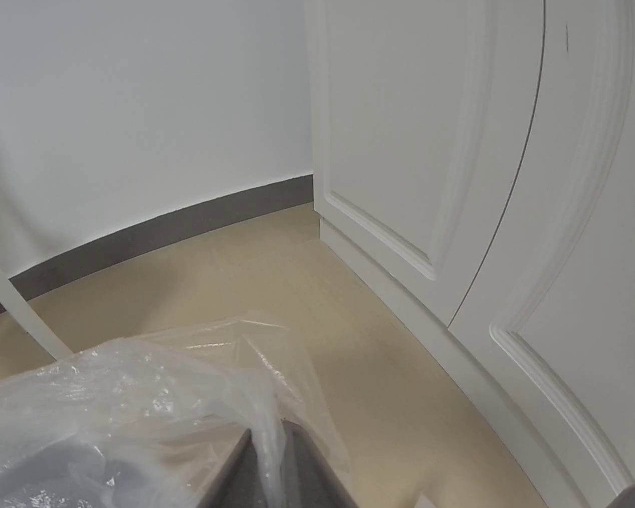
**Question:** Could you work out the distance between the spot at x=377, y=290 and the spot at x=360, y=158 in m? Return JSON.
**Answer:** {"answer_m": 0.247}

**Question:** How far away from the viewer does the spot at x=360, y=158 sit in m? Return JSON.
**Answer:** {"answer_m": 0.417}

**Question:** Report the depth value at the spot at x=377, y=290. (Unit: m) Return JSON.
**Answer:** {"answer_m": 0.511}

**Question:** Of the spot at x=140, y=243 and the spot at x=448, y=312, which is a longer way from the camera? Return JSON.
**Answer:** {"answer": "spot at x=140, y=243"}

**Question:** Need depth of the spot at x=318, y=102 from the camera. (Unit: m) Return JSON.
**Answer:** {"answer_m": 0.461}

